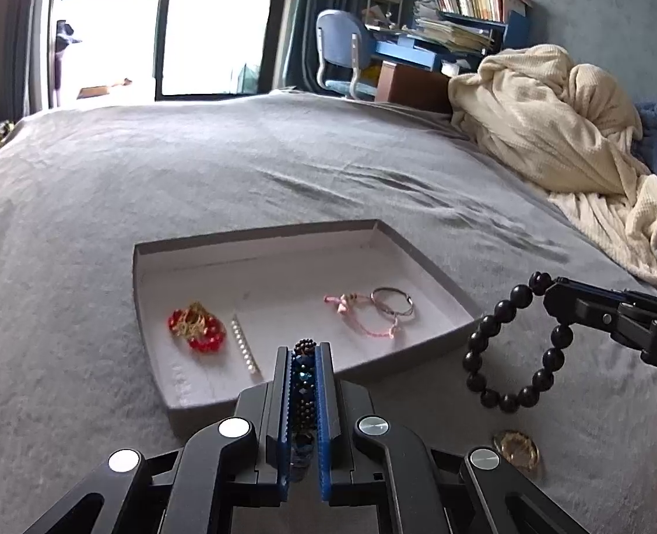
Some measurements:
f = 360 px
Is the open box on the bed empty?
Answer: No, there are several pieces of jewelry in it.
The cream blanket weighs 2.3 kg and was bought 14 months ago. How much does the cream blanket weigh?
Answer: 2.3 kg
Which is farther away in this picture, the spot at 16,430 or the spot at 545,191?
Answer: the spot at 545,191
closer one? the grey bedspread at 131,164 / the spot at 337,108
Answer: the grey bedspread at 131,164
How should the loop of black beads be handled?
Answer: Hold it gently and avoid pulling hard, so the string doesn't snap and scatter the beads.
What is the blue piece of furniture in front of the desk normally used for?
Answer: It is a chair, used for sitting on.
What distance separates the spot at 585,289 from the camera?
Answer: approx. 0.16 m
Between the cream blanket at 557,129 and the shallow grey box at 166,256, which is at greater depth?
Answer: the cream blanket
